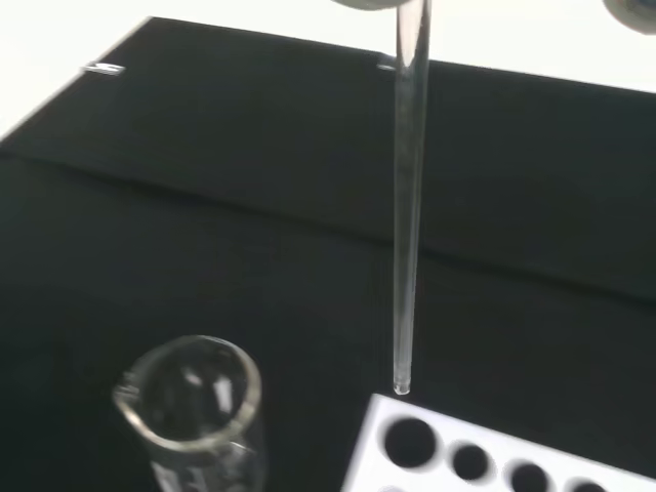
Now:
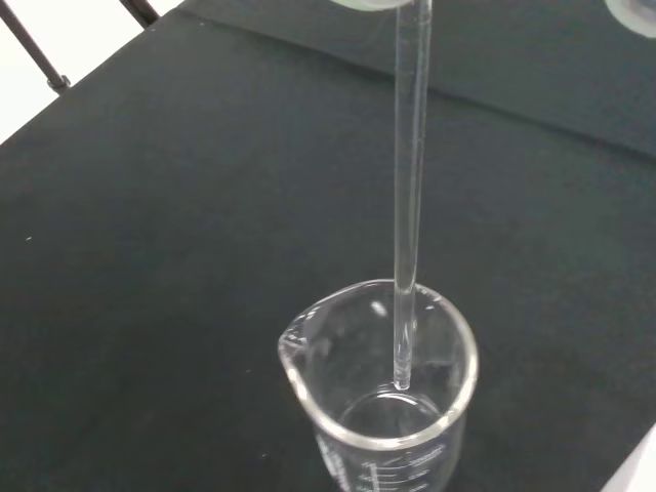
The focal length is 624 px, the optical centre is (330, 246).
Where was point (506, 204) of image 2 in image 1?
[288, 282]
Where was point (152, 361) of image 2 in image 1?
[4, 448]
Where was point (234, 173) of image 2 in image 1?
[63, 284]
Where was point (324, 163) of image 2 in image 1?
[143, 267]
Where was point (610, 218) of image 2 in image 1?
[360, 284]
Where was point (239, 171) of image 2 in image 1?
[68, 282]
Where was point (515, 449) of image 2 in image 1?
[305, 455]
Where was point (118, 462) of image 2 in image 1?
out of view
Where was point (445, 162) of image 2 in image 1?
[240, 256]
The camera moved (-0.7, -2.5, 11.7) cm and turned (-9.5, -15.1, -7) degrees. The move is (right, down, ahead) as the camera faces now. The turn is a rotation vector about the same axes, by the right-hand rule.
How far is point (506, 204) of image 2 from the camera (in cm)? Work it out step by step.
Same point in image 1: (288, 282)
Lens distortion: small
Without the rotation = (288, 282) rotated by (9.5, 15.1, 7) degrees = (457, 182)
Shift in x = 457 - 506 = -49 px
Pixels from centre = 457 - 330 = 127 px
Depth = (focal length * move right - pixels from centre * move ahead) / shift = (624 * (-0.7) - 127 * 11.7) / (-49) = (-436.8 - 1485.9) / (-49) = -1922.7 / (-49) = 39.2 cm
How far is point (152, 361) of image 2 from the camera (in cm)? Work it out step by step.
Same point in image 1: (4, 448)
Lens distortion: small
Without the rotation = (4, 448) rotated by (9.5, 15.1, 7) degrees = (186, 299)
Shift in y = 299 - 361 = -62 px
Pixels from centre = 299 - 246 = 53 px
Depth = (focal length * move down - pixels from centre * move ahead) / shift = (624 * (-2.5) - 53 * 11.7) / (-62) = (-1560 - 620.1) / (-62) = -2180.1 / (-62) = 35.2 cm
